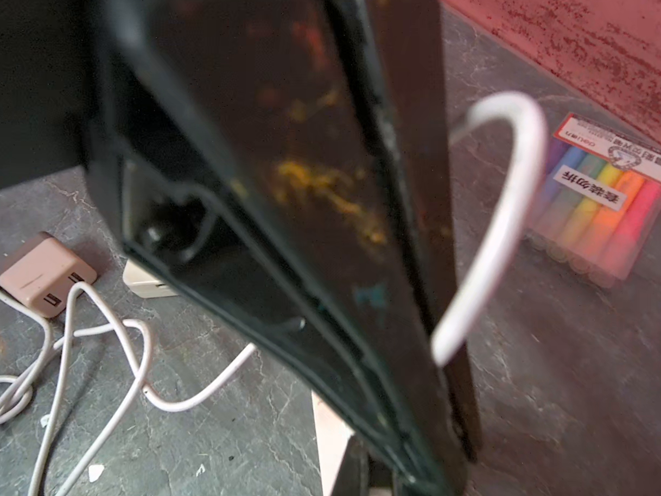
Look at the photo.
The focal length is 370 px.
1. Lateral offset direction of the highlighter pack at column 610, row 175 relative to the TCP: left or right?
Right.
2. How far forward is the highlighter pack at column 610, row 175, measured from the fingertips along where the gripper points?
8.7 in.
